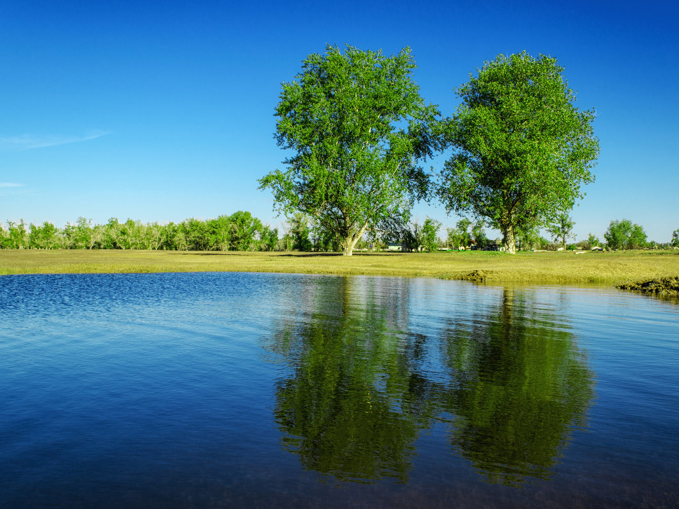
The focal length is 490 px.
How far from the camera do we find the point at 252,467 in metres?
5.81

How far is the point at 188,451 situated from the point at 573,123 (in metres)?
62.6

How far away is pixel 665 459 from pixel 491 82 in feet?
197

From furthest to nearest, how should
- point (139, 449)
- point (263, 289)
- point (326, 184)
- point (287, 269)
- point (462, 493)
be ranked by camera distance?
point (326, 184) > point (287, 269) > point (263, 289) > point (139, 449) > point (462, 493)

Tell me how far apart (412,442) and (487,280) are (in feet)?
98.6

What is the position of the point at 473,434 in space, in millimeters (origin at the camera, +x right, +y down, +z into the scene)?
(1883, 2536, 6911)

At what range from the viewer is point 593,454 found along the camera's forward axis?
6.25m

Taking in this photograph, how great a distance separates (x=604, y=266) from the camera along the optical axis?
39456 mm

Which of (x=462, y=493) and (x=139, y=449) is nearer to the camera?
(x=462, y=493)

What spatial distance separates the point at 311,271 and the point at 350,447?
125 feet

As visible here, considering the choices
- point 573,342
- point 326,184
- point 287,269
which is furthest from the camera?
point 326,184

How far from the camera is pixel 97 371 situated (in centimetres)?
1021

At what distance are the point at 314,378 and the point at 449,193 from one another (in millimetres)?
55346

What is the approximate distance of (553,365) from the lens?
35.8 feet

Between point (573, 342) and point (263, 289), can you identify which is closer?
point (573, 342)

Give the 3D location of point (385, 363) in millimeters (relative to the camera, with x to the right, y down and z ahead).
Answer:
(1025, 2448, 10977)

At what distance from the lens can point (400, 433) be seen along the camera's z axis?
693 cm

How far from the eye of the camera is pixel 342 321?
669 inches

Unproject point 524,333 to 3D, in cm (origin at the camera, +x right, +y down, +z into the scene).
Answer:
(557, 239, 1472)

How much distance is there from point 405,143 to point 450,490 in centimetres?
5831

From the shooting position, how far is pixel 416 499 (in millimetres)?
5138

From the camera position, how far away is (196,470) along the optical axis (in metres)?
5.76

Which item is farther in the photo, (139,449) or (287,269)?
(287,269)
